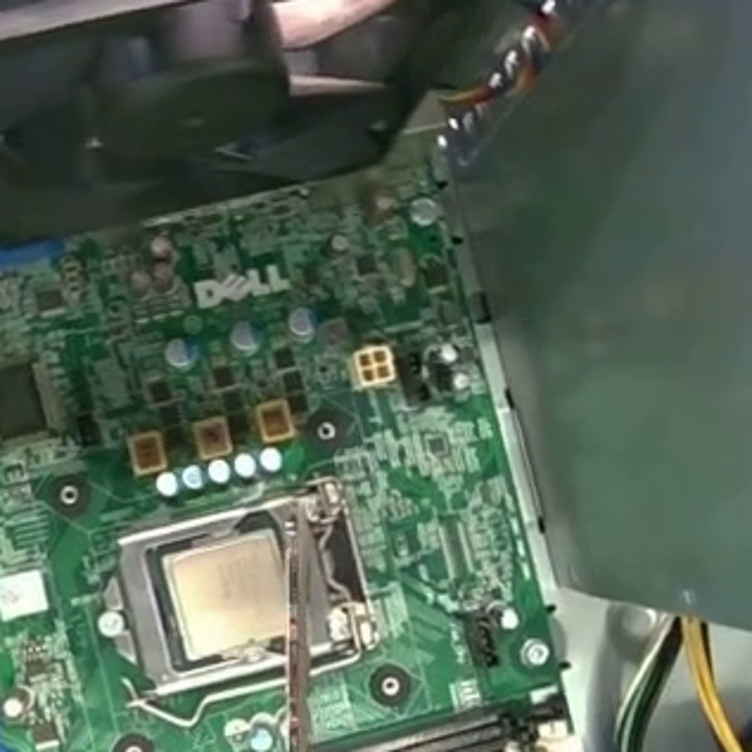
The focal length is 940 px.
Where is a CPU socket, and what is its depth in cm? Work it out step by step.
Pixel: (200, 584)
Endpoints: (125, 626), (358, 564)
Apparent span = √((358 - 125)² + (626 - 564)²) = 241 px
Actual span ≈ 6.8 cm
Depth = focal length · actual span / apparent span = 940 · 6.8 / 241 = 26.5 cm
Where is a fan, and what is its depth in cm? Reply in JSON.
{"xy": [231, 55], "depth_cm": 15.7}
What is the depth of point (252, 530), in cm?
26.3
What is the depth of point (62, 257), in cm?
26.7
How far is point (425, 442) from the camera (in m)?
0.27
